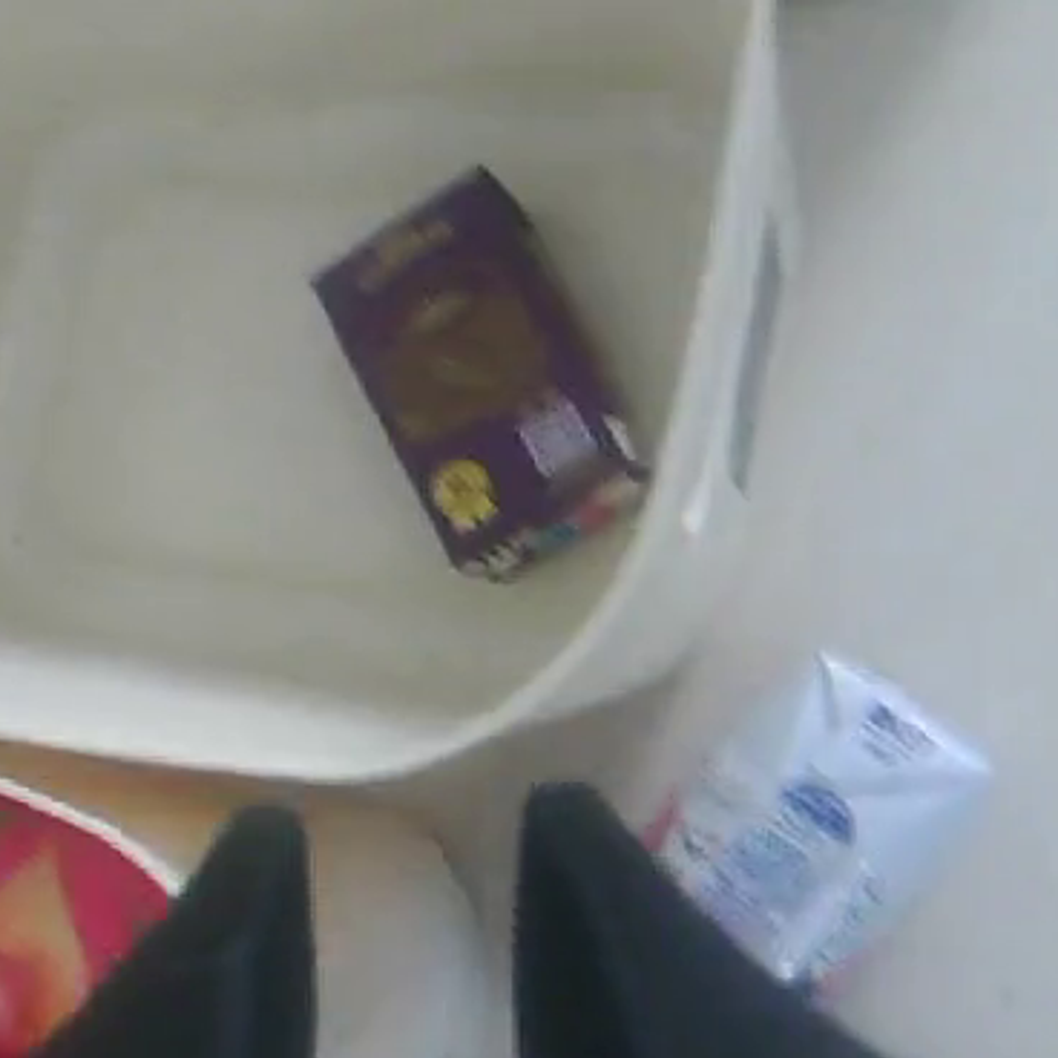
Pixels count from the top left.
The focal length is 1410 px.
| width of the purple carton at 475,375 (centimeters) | 5.1 |
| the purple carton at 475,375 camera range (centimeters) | 32.4 |
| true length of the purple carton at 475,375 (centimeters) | 8.7 |
